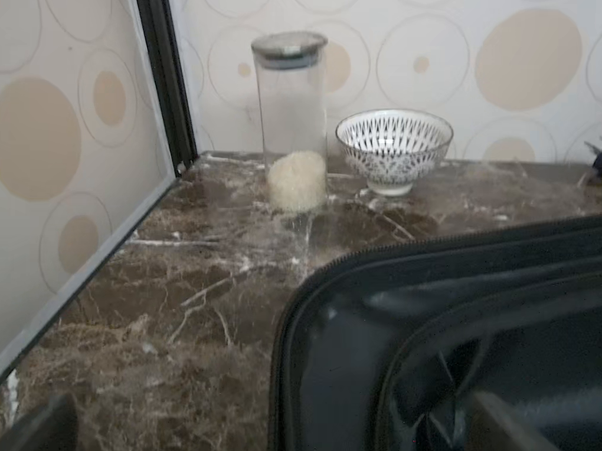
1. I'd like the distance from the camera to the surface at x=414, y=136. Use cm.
Roughly 44.7 cm from the viewpoint.
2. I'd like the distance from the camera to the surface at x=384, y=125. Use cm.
Roughly 45.8 cm from the viewpoint.
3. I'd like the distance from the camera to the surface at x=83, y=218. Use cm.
Roughly 40.9 cm from the viewpoint.
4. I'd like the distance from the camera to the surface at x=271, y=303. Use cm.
Roughly 30.7 cm from the viewpoint.
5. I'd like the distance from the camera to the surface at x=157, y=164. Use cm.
Roughly 54.5 cm from the viewpoint.
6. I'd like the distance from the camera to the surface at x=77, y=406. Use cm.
Roughly 24.5 cm from the viewpoint.
